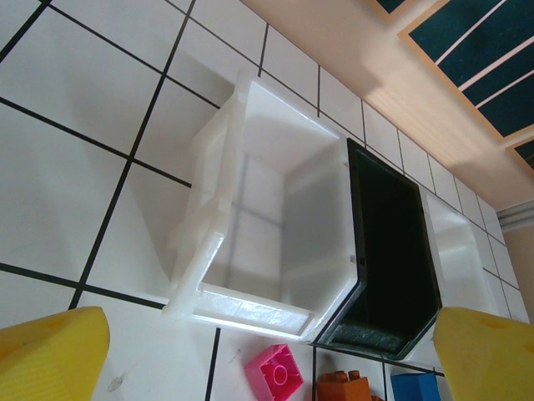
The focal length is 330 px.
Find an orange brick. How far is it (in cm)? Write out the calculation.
Pixel: (342, 387)
Edge pixels: (315, 385), (369, 385)
Apparent size = 369 − 315 = 54 px
Real size ≈ 4.4 cm
Distance from the camera = focal length × real size / apparent size = 330 × 4.4 / 54 = 26.9 cm
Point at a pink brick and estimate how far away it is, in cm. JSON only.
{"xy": [278, 373], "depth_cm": 24.2}
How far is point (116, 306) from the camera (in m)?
0.209
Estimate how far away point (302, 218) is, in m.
0.306
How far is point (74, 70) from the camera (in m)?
0.251
